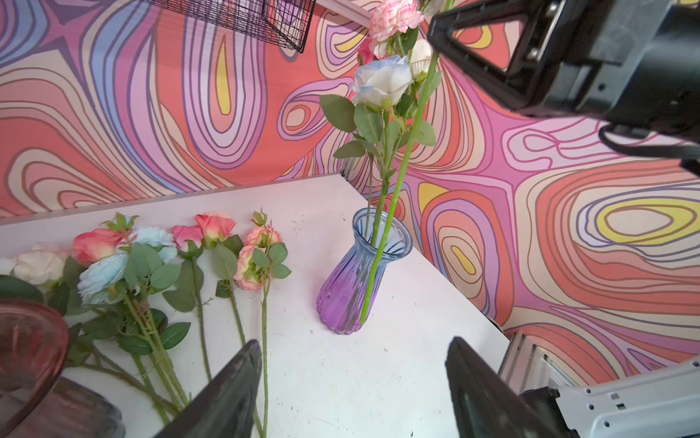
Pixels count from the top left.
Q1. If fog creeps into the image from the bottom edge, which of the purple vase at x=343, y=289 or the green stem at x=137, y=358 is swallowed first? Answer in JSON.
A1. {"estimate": "the green stem"}

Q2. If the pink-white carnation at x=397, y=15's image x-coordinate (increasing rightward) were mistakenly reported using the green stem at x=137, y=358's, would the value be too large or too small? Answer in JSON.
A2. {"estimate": "too small"}

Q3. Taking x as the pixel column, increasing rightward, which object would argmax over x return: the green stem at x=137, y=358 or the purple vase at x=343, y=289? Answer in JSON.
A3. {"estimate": "the purple vase"}

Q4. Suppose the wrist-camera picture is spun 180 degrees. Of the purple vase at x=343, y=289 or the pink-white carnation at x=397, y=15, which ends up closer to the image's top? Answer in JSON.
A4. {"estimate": "the purple vase"}

